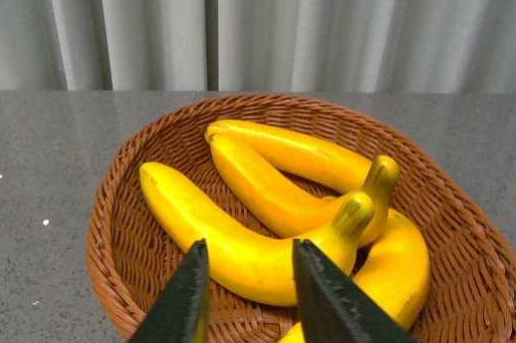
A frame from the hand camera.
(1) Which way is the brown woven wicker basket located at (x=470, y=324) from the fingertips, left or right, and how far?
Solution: 13.8 cm to the right.
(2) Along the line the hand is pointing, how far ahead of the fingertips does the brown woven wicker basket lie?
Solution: 6.7 cm.
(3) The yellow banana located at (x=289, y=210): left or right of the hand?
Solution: Right.
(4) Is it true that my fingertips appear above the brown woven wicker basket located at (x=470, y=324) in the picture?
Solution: Yes.
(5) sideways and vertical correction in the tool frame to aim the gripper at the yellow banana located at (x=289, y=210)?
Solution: 5.9 cm to the right / 12.2 cm down.
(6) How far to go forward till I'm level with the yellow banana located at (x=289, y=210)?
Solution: 17.7 cm.
